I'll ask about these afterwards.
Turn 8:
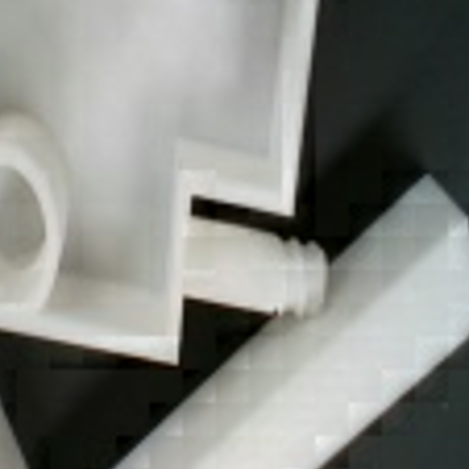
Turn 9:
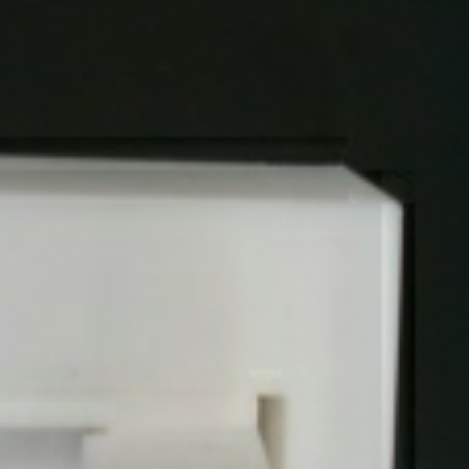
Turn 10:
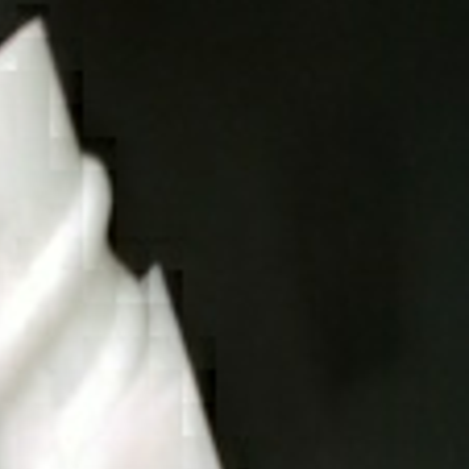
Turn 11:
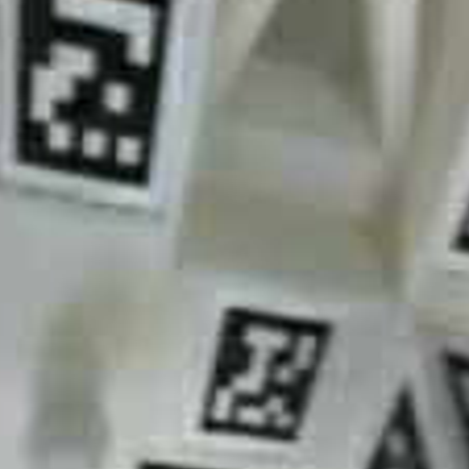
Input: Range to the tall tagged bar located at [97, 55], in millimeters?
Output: 91 mm
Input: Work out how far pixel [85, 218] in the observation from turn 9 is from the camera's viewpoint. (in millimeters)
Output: 110 mm
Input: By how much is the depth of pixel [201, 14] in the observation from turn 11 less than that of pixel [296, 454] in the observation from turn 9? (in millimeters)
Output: 26 mm
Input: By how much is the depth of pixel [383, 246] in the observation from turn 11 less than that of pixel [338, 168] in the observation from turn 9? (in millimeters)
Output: 23 mm
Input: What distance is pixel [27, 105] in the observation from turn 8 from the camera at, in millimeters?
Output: 206 mm
